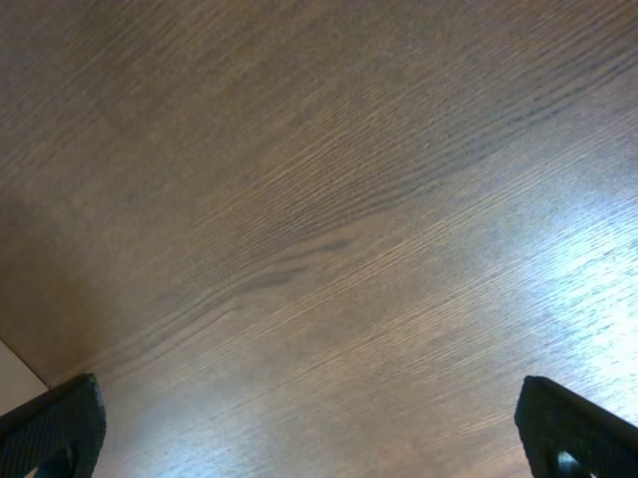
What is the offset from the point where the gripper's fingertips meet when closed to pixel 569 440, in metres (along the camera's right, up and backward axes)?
(0.046, -0.002, 0.018)

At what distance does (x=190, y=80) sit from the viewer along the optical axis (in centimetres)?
28.5

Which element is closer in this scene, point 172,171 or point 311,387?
point 172,171

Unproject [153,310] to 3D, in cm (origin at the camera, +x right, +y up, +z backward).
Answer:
(-13.2, -5.7, -34.2)

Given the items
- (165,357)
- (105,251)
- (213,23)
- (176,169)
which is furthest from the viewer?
(165,357)

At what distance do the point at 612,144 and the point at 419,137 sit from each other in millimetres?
120

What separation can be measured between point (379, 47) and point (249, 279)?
0.184 meters

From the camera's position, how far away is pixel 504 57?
10.33 inches

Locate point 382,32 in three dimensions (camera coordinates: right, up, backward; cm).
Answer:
(3.9, 12.8, -26.5)

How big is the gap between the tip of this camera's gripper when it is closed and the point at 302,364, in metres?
0.257

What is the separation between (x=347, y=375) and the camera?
34.2 cm

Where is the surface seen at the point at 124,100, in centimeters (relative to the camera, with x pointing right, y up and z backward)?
(-13.4, 9.6, -29.4)

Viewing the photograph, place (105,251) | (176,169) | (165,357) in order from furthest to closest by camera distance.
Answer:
(165,357) > (105,251) > (176,169)

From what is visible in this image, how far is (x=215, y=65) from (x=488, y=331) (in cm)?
26.7

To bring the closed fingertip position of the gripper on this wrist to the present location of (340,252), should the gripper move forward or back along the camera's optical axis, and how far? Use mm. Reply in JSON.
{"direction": "forward", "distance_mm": 217}

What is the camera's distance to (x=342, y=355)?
337 millimetres

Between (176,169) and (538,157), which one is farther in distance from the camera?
(176,169)

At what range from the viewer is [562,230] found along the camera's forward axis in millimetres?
290

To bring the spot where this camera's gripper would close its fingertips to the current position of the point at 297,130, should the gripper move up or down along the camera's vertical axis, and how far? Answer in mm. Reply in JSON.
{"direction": "up", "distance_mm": 107}

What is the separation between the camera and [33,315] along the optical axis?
35.6 centimetres

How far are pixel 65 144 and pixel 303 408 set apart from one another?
0.899ft

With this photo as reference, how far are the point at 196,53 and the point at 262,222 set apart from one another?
0.395 ft

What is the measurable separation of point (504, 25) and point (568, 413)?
0.817 feet

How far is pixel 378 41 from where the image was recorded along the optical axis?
26.7 cm

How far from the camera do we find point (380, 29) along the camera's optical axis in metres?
0.265

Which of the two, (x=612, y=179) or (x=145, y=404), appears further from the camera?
(x=145, y=404)

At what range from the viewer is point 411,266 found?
1.013 ft
